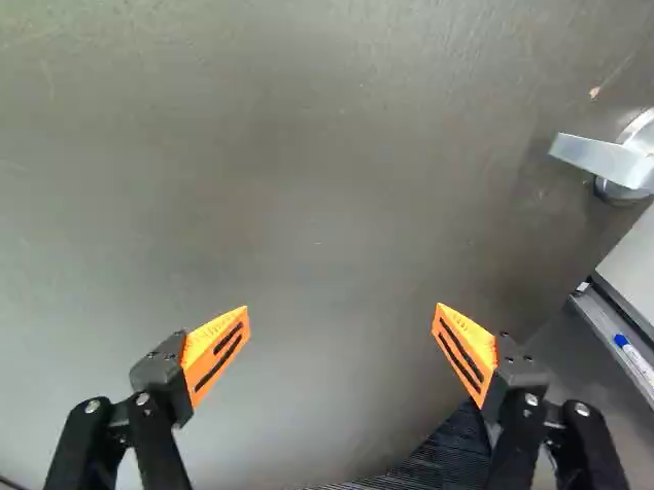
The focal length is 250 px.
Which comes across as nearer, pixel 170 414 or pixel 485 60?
pixel 170 414

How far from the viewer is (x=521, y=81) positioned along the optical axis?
0.179 meters

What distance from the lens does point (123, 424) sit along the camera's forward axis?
9.9 centimetres

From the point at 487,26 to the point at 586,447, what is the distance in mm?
229

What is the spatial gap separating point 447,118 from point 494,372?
0.172 meters

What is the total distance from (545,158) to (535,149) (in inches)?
0.66

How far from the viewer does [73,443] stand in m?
0.084

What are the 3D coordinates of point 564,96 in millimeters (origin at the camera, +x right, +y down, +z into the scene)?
(189, -118, 188)

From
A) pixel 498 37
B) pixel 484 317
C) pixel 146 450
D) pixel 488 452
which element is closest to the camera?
pixel 146 450

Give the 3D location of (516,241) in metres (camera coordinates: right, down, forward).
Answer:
(0.208, -0.004, 0.261)

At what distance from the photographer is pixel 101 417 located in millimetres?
95

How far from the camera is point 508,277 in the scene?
29.0cm

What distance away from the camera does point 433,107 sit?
0.179 meters

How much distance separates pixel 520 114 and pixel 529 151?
0.036m

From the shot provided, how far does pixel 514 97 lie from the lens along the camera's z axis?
0.184m

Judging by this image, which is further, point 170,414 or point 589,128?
point 589,128

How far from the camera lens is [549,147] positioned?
0.683 ft
